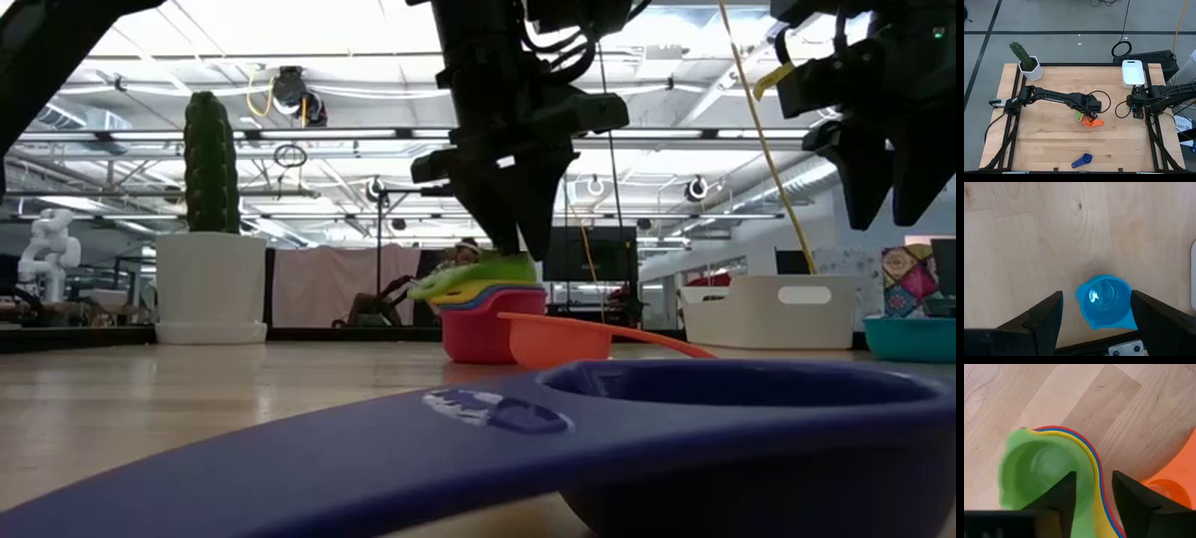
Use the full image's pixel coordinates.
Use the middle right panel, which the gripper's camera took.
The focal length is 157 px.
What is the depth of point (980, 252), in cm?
18.9
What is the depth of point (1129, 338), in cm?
22.8
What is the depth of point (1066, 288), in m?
0.212
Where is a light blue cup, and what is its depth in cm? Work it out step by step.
Position in the image: (1104, 300)
Endpoints: (1101, 275), (1109, 327)
Size in the image = sqrt((1109 - 1101)**2 + (327 - 275)**2) = 53 px
True size ~ 6.7 cm
Depth = focal length * true size / size in the image = 157 * 6.7 / 53 = 19.8 cm
